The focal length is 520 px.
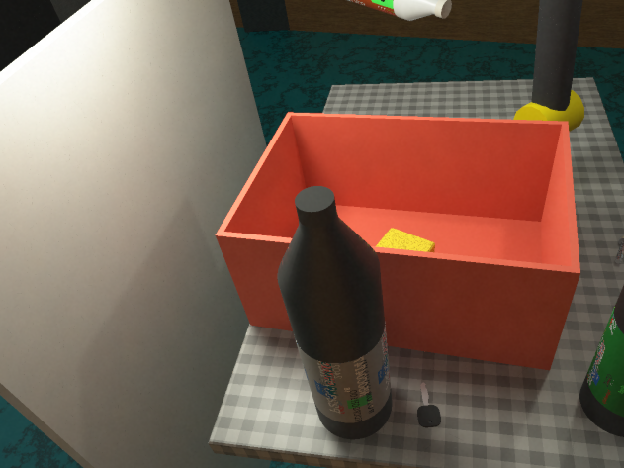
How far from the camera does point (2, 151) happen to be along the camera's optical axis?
55.1cm

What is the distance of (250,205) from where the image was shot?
0.653 metres

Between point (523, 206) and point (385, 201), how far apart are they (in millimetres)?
207

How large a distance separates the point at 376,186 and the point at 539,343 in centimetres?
34.5

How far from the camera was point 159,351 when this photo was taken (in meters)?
0.858

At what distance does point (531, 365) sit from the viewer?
23.26 inches

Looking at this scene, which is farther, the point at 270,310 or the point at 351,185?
the point at 351,185

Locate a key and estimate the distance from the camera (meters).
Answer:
[427,411], 0.573 meters

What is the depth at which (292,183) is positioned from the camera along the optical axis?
78.5 centimetres

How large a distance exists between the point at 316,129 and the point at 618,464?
21.68 inches

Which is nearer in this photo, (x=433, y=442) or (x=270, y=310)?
(x=433, y=442)

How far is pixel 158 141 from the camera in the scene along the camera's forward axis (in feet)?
2.751

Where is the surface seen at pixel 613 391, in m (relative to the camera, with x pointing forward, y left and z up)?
(0.485, -0.291, -0.152)

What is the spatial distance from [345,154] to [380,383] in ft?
1.232

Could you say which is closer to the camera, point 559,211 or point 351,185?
point 559,211

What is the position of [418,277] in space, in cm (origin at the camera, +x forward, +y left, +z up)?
(54.0, -11.3, -4.6)

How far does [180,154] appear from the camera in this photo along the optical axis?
90.6 cm

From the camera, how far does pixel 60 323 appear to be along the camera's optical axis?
63.8cm
